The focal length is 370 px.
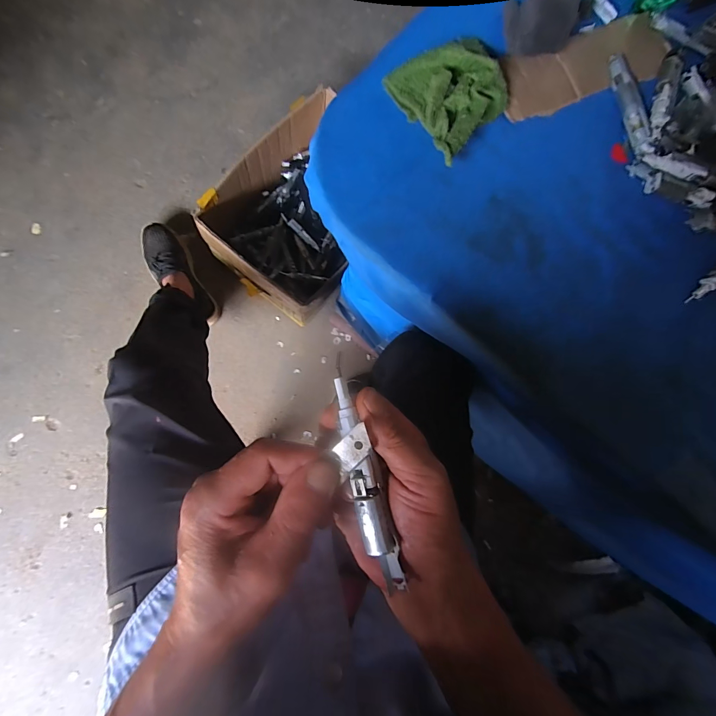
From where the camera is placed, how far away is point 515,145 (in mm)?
361

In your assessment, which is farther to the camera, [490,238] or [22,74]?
[22,74]

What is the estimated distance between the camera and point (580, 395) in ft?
1.15

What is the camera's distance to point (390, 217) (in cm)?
32.8

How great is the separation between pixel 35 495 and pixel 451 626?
957mm

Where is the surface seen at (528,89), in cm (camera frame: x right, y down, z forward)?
(17.1, -26.8, 36.7)

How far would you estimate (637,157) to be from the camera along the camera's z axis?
1.209ft

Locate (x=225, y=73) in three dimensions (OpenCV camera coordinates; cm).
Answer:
(-35.6, -76.5, 98.6)

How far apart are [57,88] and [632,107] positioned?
123.8cm

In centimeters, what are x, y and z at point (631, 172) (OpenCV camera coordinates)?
(28.0, -19.0, 37.6)

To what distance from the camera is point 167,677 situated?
200 mm

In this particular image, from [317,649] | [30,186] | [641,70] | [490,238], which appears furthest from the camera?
[30,186]

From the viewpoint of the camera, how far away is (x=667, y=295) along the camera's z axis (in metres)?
0.37

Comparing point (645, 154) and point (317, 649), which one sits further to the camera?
point (645, 154)

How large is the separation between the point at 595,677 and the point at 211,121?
1.57 meters

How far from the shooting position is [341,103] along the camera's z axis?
1.083 ft

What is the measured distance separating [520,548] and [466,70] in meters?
0.98

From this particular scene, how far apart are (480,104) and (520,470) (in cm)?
53.7

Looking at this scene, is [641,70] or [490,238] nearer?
[490,238]

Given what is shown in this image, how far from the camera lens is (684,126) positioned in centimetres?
37.7

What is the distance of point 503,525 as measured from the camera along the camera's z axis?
937mm

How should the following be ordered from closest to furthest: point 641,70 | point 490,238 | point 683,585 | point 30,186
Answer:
point 490,238 → point 641,70 → point 683,585 → point 30,186

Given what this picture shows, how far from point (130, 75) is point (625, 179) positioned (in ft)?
3.80
